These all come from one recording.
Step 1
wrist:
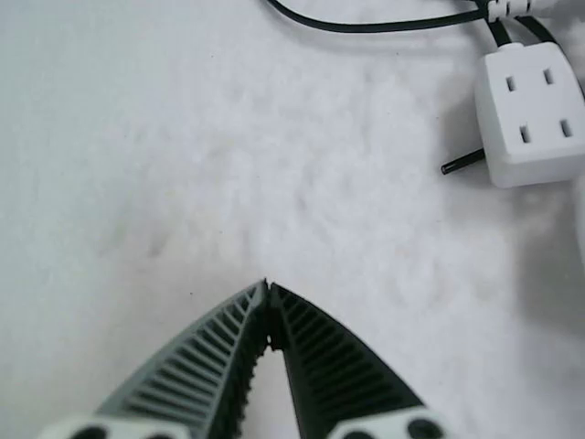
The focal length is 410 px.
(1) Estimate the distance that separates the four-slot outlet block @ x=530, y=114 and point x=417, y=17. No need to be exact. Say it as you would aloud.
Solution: seven centimetres
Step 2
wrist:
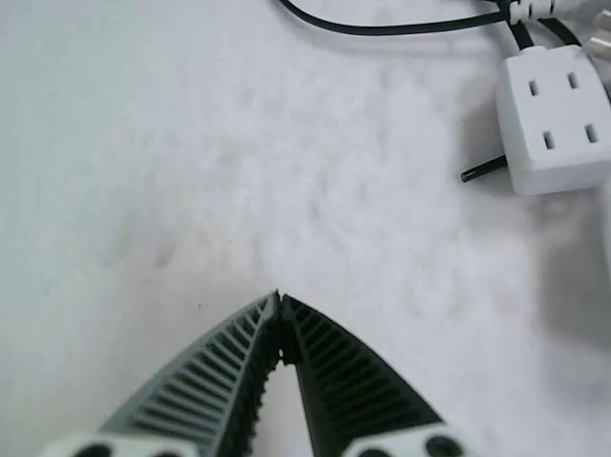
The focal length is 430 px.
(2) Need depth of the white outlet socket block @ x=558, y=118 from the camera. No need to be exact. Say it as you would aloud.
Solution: twelve centimetres
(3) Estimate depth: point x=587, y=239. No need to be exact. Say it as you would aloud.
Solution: thirteen centimetres
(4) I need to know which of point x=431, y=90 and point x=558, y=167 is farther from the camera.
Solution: point x=431, y=90
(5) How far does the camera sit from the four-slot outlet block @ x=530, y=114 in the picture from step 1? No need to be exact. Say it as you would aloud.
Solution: twelve centimetres
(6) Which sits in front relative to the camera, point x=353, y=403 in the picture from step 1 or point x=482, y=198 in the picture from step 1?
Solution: point x=353, y=403 in the picture from step 1
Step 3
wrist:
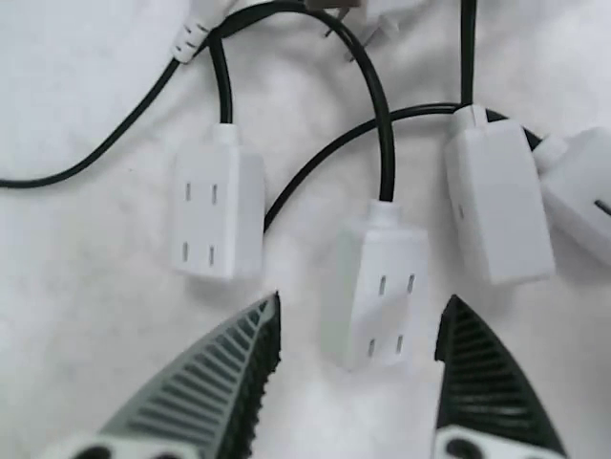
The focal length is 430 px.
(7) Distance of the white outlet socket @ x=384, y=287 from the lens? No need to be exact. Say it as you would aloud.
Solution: twelve centimetres
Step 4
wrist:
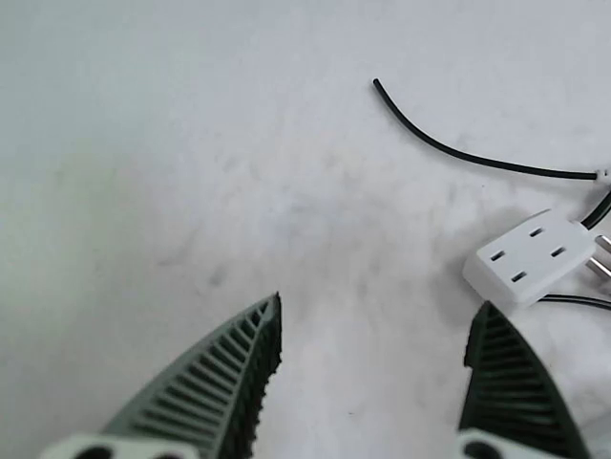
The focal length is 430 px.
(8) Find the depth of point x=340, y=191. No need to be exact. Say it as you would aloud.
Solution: twenty centimetres
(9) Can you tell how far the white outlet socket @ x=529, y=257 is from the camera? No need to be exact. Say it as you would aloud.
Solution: seventeen centimetres
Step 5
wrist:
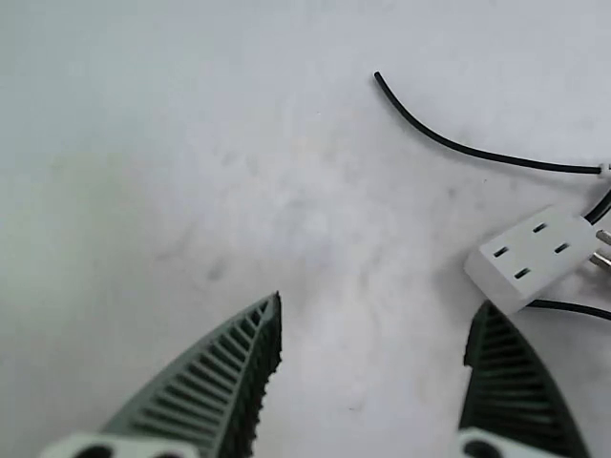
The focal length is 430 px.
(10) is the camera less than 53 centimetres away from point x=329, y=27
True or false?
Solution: true
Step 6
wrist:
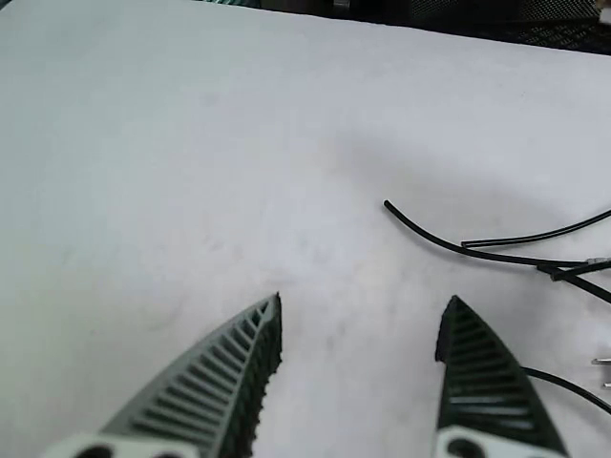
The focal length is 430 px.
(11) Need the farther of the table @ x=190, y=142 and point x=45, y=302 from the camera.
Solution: the table @ x=190, y=142
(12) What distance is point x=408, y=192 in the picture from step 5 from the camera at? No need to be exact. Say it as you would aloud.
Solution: nineteen centimetres
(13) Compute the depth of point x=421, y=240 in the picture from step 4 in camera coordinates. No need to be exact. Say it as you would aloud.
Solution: nineteen centimetres
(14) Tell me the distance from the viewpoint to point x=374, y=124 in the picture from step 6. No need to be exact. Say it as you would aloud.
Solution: twenty-nine centimetres
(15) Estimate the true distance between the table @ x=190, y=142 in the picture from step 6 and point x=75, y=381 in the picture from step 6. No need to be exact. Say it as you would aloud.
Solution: fifteen centimetres
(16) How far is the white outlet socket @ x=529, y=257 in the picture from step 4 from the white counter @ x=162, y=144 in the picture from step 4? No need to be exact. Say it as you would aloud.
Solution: seventeen centimetres
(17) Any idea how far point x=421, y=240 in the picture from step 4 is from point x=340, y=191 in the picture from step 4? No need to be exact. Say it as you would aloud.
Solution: four centimetres
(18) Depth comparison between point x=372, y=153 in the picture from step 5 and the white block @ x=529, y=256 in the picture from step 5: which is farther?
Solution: point x=372, y=153 in the picture from step 5
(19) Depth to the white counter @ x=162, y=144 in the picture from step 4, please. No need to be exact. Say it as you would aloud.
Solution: twenty-one centimetres
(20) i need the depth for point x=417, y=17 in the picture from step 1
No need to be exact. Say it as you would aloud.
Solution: sixteen centimetres
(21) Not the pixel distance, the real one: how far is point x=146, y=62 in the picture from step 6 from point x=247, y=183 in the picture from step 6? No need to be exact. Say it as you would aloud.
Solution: fourteen centimetres
